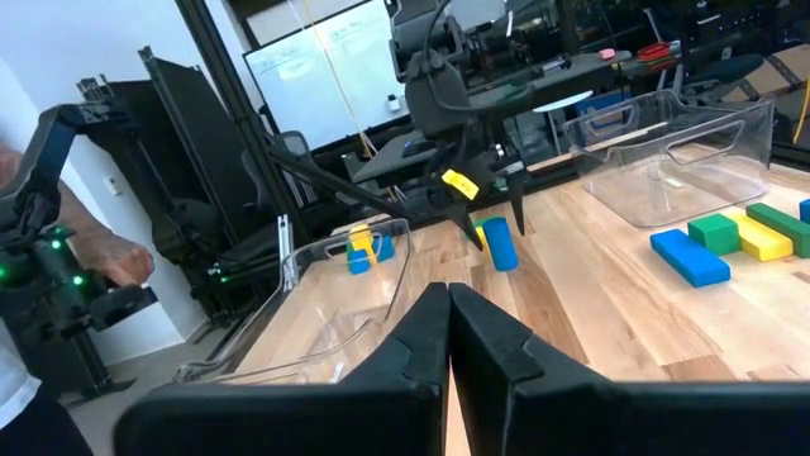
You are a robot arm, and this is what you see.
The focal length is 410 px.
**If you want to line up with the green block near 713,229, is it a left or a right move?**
right

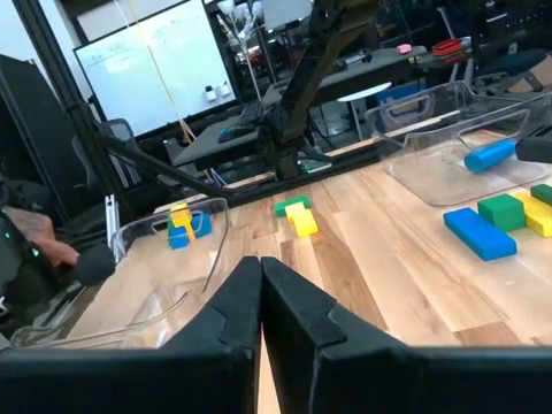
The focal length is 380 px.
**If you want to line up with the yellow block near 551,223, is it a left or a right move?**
right

